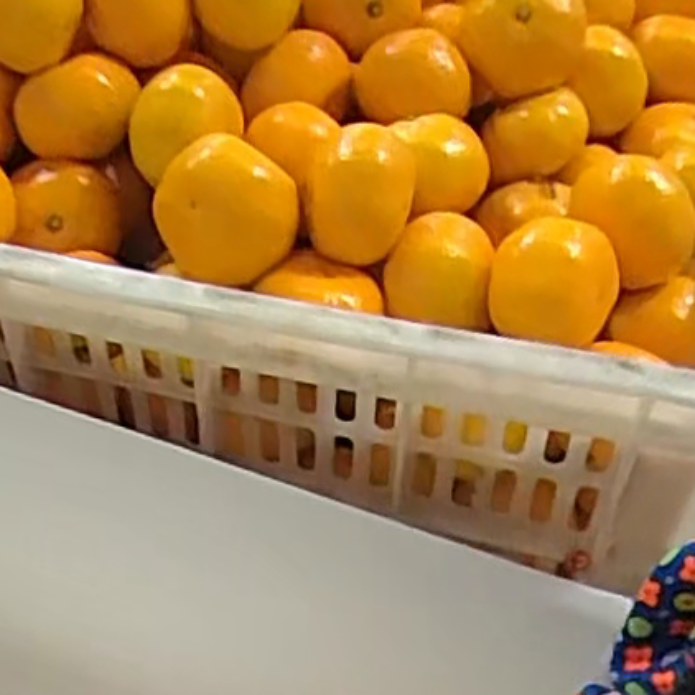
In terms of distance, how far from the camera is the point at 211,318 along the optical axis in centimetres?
45.3

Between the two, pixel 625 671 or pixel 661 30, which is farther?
pixel 661 30

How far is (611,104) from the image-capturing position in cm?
59.4

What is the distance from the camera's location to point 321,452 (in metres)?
0.513

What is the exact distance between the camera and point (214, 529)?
483mm

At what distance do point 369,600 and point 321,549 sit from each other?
0.119 feet

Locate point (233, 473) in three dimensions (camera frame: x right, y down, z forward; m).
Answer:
(-0.049, 0.054, 0.457)

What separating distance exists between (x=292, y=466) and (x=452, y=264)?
0.422 ft

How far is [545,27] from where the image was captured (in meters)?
0.566

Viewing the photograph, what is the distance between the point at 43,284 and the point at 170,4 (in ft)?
0.588

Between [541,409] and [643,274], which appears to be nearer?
[541,409]

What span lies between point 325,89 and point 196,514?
0.802 feet

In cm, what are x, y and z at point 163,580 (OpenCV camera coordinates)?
(-9.0, 11.4, 51.6)

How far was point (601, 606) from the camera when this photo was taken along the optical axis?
0.444 m

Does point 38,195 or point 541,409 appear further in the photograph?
point 38,195

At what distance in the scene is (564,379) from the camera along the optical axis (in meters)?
0.428

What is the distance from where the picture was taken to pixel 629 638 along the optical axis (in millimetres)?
381

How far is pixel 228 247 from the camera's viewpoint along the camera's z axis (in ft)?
1.587

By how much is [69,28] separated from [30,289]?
0.135 m

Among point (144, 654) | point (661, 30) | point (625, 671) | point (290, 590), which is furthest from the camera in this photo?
point (661, 30)

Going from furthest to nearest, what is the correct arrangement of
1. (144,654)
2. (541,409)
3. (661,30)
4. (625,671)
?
1. (661,30)
2. (144,654)
3. (541,409)
4. (625,671)

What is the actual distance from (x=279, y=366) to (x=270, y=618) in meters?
0.132

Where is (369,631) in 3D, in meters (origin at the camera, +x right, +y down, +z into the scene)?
(0.010, 0.133, 0.499)
